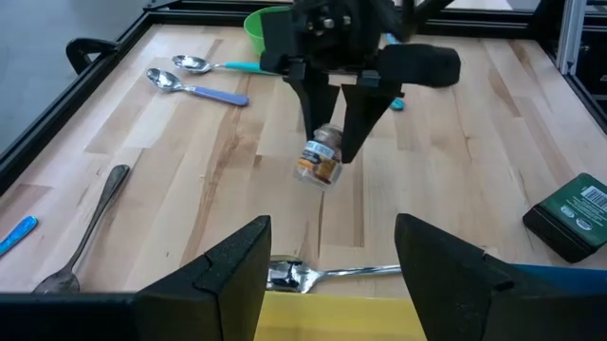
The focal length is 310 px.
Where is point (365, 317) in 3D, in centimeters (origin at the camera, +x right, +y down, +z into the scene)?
(4.6, 11.2, 23.8)

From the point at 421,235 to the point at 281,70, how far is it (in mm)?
249

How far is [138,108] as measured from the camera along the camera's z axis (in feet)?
1.432

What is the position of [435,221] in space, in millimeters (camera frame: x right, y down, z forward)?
(135, 50, 320)

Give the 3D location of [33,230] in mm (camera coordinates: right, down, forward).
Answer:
(-283, 59, 316)

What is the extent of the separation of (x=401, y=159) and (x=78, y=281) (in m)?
0.354

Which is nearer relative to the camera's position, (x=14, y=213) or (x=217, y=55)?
(x=14, y=213)

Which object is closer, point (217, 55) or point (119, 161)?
point (119, 161)

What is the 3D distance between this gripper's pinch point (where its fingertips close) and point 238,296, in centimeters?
4.7

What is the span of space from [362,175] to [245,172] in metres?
0.138

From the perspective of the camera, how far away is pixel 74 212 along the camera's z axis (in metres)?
0.329

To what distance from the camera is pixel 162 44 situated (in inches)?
21.56

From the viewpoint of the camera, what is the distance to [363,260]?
293 millimetres

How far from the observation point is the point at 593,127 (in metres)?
0.405

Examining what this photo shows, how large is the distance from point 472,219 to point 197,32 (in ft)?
1.805

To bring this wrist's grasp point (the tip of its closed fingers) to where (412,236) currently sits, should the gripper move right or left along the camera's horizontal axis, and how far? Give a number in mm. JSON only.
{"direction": "right", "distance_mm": 21}

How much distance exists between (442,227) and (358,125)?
0.146 metres

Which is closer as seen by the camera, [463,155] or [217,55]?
[463,155]

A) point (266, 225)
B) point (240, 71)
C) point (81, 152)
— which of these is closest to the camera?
point (266, 225)

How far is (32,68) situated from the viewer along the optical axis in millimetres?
2084

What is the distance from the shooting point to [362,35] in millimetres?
245

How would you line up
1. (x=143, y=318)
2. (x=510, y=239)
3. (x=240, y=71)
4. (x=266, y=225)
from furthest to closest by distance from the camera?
(x=240, y=71) → (x=510, y=239) → (x=266, y=225) → (x=143, y=318)

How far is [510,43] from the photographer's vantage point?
53.7cm

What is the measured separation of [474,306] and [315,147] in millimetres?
219

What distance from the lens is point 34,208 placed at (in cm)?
33.2

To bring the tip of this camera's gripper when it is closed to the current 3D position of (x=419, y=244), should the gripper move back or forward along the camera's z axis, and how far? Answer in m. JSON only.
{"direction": "back", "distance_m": 0.023}

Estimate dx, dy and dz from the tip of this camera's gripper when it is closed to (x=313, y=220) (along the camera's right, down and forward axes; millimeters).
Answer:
(-3, 30, 212)
